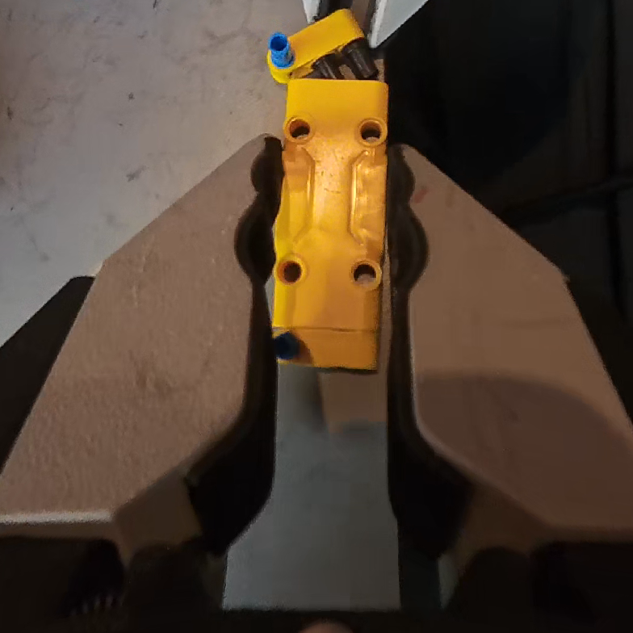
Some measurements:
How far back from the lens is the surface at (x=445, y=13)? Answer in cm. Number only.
26.1
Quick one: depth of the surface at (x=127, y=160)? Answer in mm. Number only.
152
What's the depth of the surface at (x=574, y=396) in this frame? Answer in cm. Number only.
7.8
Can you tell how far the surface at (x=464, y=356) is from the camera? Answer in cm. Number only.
8.3
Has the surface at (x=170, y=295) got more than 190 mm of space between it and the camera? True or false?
False
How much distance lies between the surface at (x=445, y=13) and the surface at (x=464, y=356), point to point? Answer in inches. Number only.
9.0
